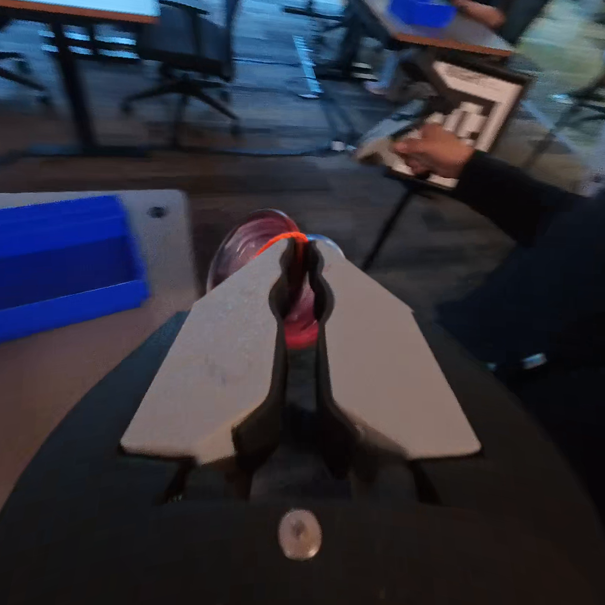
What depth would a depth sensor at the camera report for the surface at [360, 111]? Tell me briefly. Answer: About 2.72 m.
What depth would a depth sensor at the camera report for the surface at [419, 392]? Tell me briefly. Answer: About 0.08 m.
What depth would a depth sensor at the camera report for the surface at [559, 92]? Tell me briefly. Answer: About 3.81 m.
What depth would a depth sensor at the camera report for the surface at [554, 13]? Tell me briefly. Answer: About 4.65 m.
